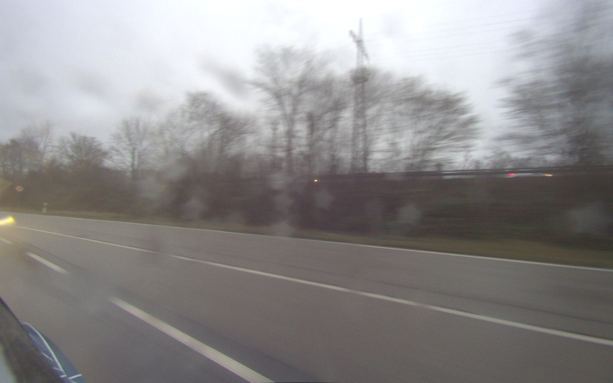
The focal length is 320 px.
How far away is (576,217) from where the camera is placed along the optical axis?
10.6 m

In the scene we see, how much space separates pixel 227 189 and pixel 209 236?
10893 mm

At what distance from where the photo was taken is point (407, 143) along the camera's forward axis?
104 ft

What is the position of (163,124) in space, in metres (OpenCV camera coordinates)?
(-17.32, -7.98, 40.00)

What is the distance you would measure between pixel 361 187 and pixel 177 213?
50.0 ft

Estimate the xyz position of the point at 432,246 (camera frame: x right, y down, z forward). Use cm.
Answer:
(359, 150, 875)

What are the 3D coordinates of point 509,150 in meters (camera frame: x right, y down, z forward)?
(11.96, -2.24, 18.38)

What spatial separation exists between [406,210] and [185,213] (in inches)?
649

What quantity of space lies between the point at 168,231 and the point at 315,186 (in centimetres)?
831

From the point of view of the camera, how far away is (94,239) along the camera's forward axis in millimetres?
10574

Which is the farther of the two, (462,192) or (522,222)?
(462,192)

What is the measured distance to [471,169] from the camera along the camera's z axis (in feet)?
106

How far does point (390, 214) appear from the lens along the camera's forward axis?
46.7 ft

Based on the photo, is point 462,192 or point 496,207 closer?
point 496,207

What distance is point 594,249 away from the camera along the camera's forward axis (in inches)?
388

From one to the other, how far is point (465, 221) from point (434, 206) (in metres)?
1.75

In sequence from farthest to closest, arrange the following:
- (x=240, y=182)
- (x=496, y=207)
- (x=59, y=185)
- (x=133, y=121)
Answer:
(x=133, y=121)
(x=59, y=185)
(x=240, y=182)
(x=496, y=207)

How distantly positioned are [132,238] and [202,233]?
2323mm

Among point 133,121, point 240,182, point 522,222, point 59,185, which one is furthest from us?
point 133,121

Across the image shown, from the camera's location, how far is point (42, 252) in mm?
8290

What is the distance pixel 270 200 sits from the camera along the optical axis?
63.5 feet

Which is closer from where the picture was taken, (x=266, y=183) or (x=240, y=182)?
(x=266, y=183)

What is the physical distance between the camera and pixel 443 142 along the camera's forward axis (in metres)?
27.7
